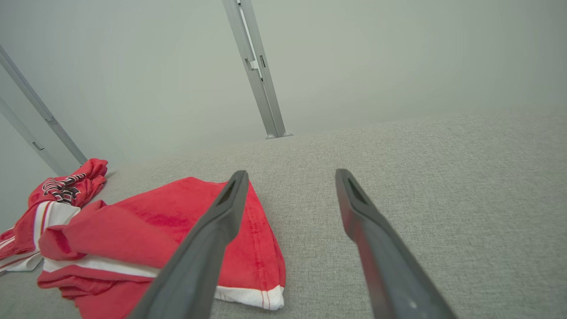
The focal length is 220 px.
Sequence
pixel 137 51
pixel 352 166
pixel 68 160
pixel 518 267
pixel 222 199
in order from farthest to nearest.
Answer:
pixel 68 160 > pixel 137 51 > pixel 352 166 > pixel 518 267 > pixel 222 199

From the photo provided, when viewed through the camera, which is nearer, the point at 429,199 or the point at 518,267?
the point at 518,267

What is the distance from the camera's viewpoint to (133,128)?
3.009 ft

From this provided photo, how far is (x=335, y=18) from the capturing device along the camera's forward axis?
0.577 m

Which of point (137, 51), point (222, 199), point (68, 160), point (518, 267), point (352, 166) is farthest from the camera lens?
point (68, 160)

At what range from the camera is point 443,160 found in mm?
274

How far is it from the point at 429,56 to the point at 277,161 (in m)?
0.536

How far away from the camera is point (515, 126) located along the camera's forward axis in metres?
0.305

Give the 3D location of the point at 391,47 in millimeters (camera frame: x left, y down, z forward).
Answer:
(-293, -305, 587)

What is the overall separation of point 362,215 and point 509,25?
0.768 m

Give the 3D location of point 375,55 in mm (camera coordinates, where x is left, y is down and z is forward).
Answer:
(-258, -291, 605)

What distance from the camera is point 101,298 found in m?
0.200

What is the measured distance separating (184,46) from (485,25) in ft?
2.766

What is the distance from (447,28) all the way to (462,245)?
1.981ft

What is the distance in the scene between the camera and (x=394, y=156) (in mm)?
306

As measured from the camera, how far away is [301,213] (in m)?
0.258

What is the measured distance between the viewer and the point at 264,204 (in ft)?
0.936

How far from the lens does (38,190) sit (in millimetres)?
389

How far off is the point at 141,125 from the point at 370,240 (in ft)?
3.462

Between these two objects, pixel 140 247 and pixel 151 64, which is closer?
pixel 140 247

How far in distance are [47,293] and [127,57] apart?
2.494 ft

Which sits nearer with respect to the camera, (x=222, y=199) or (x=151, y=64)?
(x=222, y=199)

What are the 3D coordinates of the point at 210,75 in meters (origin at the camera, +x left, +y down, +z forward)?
(0.247, -0.284, 0.730)
